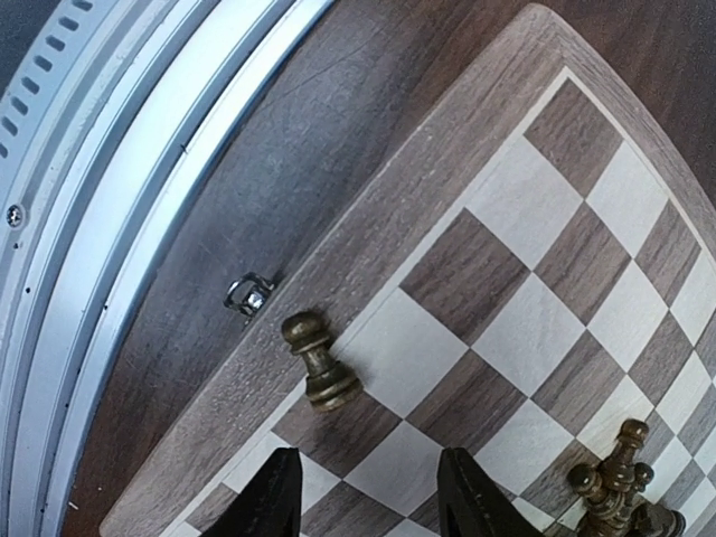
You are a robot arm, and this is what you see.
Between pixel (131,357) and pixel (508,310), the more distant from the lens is pixel (131,357).
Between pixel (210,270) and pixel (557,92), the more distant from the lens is pixel (210,270).
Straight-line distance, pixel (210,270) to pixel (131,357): 5.3 cm.
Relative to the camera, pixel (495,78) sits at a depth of 10.4 cm.
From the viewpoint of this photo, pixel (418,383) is 11.1 cm away.
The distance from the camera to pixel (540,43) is 10.4 cm.
